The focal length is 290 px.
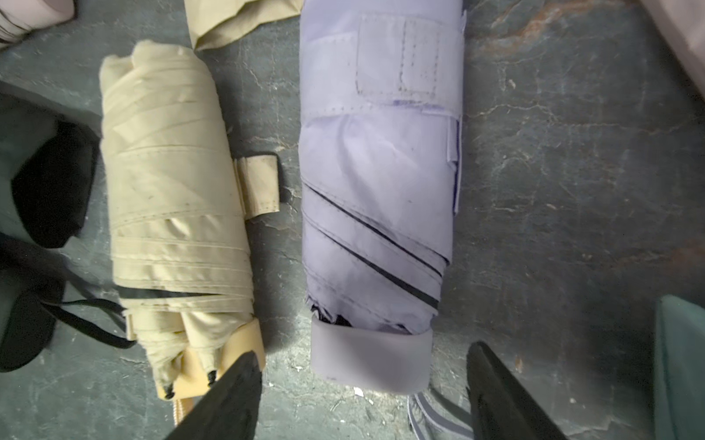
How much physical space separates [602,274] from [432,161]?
3.55 inches

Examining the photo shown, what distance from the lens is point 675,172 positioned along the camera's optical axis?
121mm

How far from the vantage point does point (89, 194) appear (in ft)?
0.636

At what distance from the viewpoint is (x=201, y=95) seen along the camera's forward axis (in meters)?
0.143

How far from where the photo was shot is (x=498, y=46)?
138 millimetres

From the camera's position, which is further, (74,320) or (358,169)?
(74,320)

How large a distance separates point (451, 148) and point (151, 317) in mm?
140

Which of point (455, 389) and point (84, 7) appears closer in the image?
point (455, 389)

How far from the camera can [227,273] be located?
0.137 m

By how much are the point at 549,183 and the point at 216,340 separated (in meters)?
0.162

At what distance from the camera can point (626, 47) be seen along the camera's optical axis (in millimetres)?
125

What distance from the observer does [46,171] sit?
19.3cm

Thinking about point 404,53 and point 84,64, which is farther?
point 84,64

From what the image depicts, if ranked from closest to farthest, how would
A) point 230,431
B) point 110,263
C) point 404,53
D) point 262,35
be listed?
point 230,431 < point 404,53 < point 262,35 < point 110,263

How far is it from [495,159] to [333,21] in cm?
9.2

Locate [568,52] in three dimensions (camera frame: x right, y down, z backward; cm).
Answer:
(10.0, -7.2, -13.1)

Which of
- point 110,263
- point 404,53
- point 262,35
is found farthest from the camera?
point 110,263

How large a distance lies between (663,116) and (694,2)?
0.136ft

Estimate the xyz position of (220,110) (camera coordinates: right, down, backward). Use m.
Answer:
(-0.071, -0.055, -0.158)

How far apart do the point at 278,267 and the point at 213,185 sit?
5.2 centimetres

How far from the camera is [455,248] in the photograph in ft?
0.464

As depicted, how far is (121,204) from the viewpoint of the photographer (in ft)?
0.418

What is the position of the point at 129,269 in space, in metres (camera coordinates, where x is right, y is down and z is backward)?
(-0.092, 0.019, -0.124)
